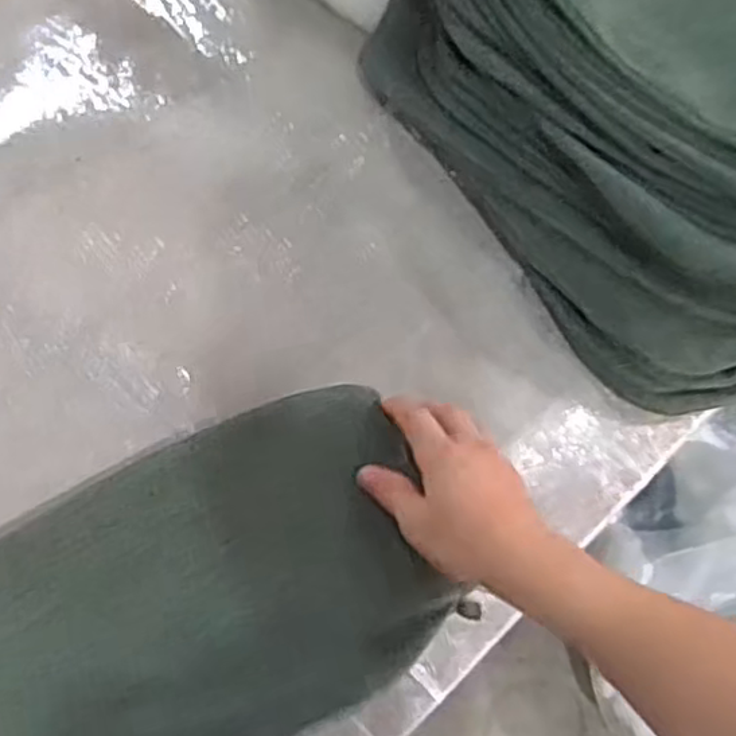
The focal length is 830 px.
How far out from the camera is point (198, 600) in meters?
0.570

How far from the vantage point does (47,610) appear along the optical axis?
0.553 metres

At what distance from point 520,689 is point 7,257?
1.029m

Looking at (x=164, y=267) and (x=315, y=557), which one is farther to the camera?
(x=164, y=267)

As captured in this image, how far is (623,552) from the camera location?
1.254 m

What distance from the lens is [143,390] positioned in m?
0.700

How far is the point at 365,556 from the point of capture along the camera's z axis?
0.608 meters

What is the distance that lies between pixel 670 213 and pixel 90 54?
590mm

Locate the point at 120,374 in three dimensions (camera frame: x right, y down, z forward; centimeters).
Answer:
(-21.7, 0.6, 70.5)

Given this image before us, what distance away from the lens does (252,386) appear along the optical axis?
2.332 feet

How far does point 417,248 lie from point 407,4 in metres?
0.236

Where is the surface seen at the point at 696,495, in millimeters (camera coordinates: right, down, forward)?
(495, 195, 1334)

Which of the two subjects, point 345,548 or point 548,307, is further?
point 548,307

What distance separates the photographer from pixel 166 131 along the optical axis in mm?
822

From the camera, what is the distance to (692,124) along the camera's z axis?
66.4 centimetres

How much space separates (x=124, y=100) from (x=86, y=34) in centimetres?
9.5

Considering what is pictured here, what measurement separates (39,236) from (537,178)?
0.451m

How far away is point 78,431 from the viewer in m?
0.683

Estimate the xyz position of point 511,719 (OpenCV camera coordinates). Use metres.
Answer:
(0.217, 0.550, 1.344)

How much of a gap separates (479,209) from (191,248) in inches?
10.79

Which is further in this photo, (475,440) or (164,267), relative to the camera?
(164,267)
